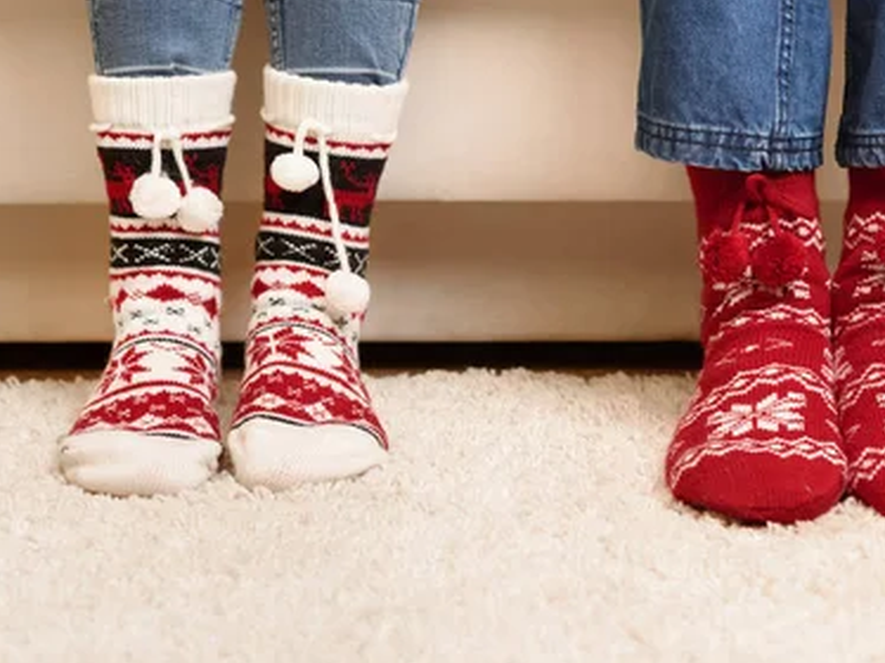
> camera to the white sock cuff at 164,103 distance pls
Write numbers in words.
One hundred twenty-four centimetres.
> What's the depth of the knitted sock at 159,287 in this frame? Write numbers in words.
One hundred twenty-seven centimetres.
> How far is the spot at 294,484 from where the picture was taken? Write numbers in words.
One hundred twenty centimetres.
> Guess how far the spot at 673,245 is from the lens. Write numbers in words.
One hundred fifty-one centimetres.
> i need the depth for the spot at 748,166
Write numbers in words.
One hundred twenty-three centimetres.
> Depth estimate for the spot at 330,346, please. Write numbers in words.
One hundred twenty-five centimetres.
